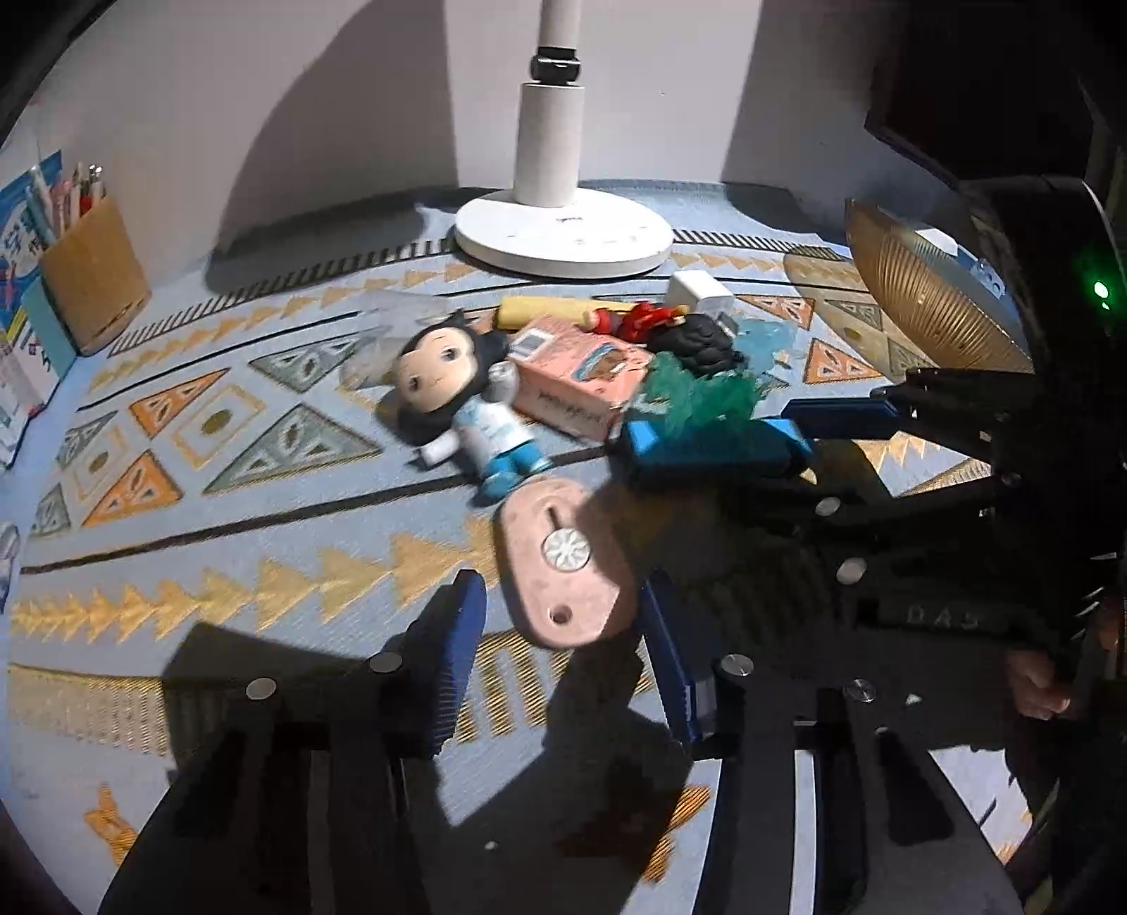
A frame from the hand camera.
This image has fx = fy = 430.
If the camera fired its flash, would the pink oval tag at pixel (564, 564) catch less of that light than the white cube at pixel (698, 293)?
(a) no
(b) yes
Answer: a
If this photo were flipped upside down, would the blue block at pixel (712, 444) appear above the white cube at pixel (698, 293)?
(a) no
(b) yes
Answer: b
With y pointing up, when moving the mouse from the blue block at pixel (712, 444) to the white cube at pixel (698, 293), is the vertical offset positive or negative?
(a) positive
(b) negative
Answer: a
